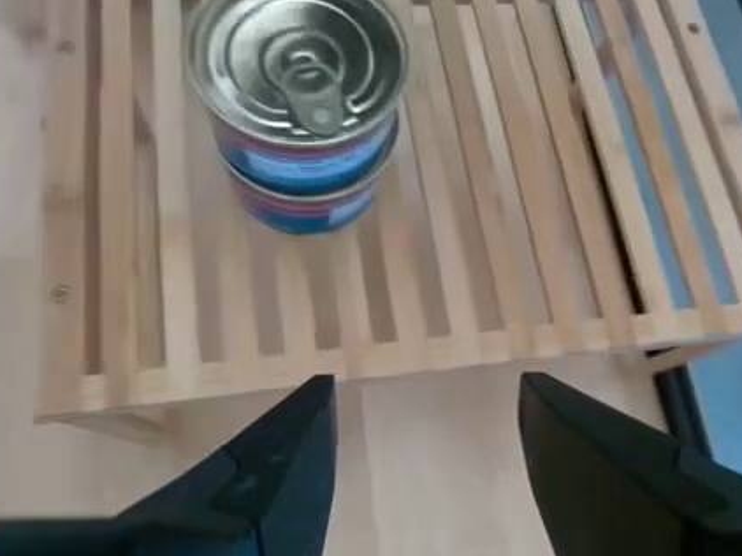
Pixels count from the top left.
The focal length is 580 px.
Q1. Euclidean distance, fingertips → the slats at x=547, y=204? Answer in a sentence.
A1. The separation between the fingertips and the slats at x=547, y=204 measures 9.3 in.

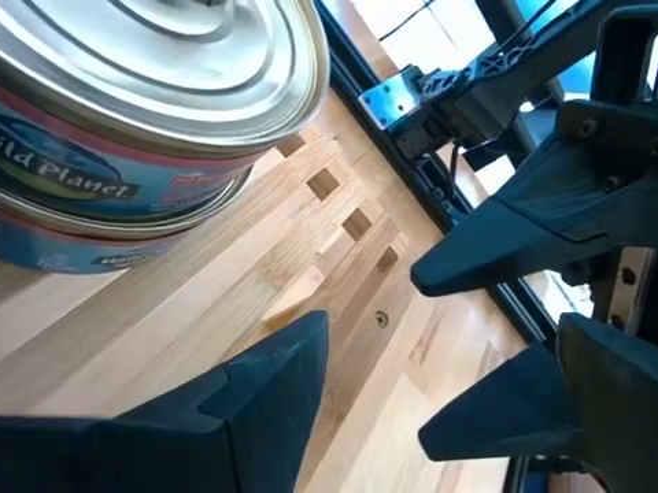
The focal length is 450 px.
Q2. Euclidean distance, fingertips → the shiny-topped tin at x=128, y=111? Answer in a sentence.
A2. The separation between the fingertips and the shiny-topped tin at x=128, y=111 measures 3.1 in.

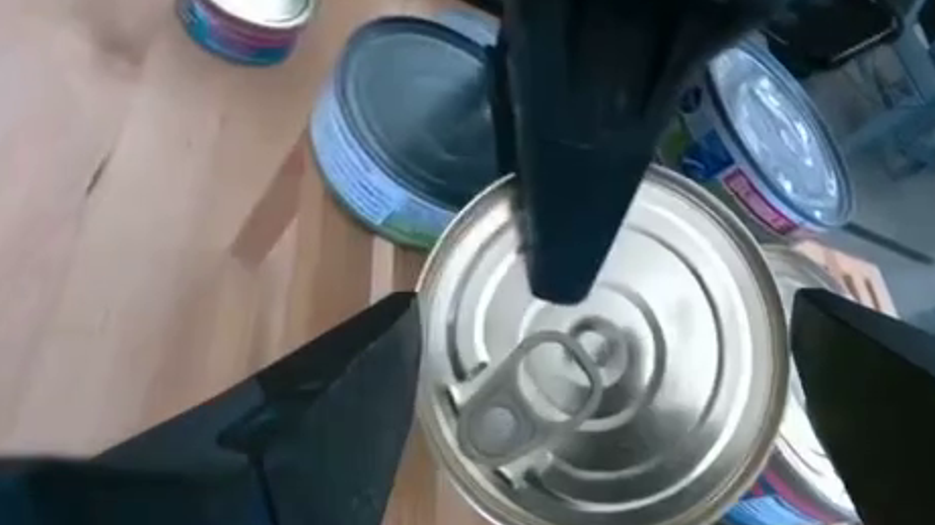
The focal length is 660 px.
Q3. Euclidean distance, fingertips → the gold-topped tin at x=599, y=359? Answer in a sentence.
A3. The separation between the fingertips and the gold-topped tin at x=599, y=359 measures 1.4 in.

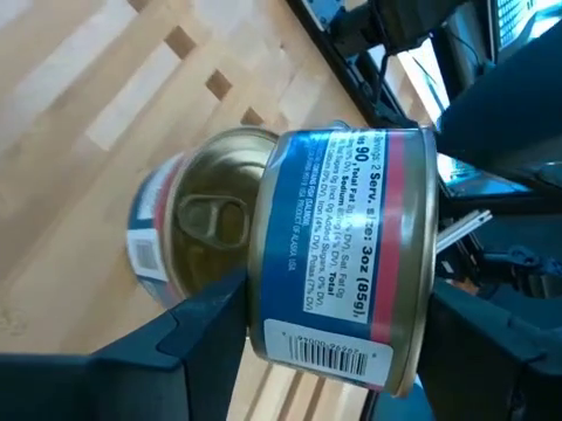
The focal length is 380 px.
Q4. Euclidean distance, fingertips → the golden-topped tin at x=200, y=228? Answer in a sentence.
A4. The separation between the fingertips and the golden-topped tin at x=200, y=228 measures 2.0 in.

